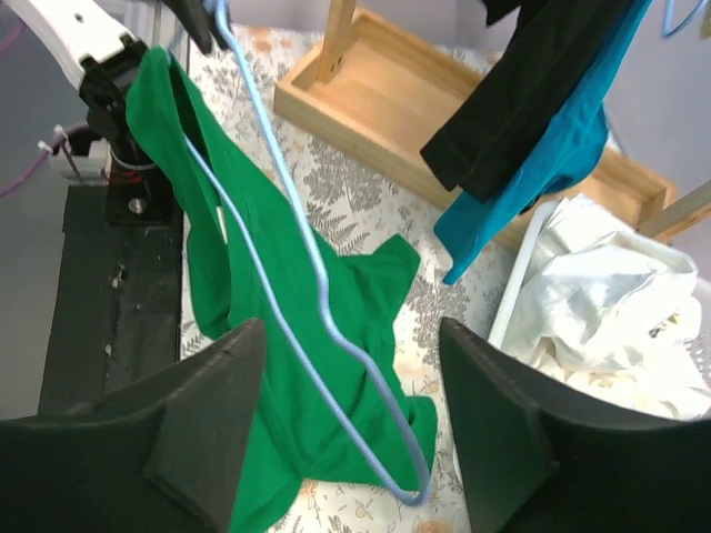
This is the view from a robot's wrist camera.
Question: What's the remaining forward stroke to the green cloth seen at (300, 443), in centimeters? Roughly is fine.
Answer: Moving straight along its axis, the tool tip reaches the level of the green cloth seen at (300, 443) after 5cm.

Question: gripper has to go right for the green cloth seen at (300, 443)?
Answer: no

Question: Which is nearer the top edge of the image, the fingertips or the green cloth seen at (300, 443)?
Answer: The fingertips are closer to the top edge than the green cloth seen at (300, 443).

